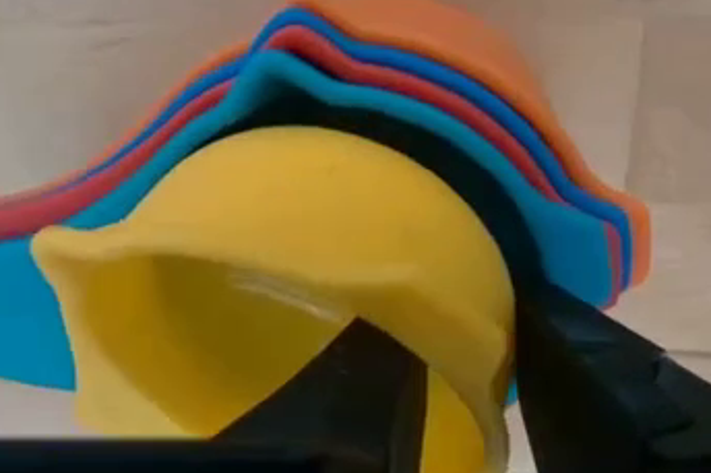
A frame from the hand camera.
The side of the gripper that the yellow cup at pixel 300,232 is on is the left.
